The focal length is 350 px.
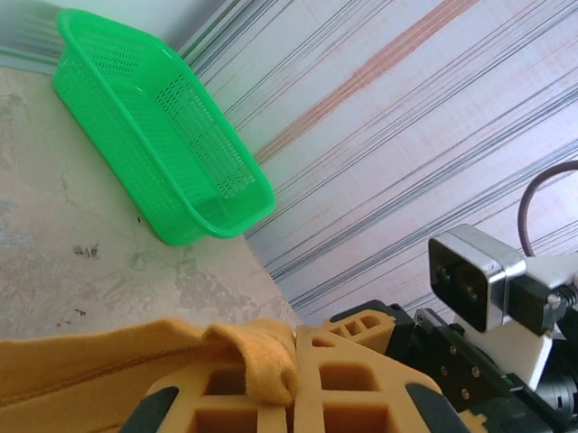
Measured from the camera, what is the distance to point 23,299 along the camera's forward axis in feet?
1.055

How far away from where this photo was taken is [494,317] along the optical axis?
16.8 cm

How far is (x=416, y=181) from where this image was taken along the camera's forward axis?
0.641m

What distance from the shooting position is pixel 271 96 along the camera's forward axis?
0.695 metres

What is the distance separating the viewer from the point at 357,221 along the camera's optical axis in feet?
2.259

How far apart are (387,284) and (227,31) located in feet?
1.938

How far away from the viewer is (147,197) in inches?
18.63

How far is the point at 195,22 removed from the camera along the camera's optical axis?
2.317 feet

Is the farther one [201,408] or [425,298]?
[425,298]

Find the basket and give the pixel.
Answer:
(163,153)

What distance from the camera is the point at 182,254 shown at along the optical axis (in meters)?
0.523

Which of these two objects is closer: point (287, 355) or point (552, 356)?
point (287, 355)

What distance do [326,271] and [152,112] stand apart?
1.513ft

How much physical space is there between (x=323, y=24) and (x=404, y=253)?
45.0 cm

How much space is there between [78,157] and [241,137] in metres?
0.335

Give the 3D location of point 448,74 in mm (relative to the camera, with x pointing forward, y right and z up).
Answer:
(592, 277, 237)

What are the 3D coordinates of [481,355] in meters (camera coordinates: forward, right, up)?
(0.192, 0.109, -0.078)

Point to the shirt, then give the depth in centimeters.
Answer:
[257,361], 6.7 centimeters

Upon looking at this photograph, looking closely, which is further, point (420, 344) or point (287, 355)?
point (420, 344)
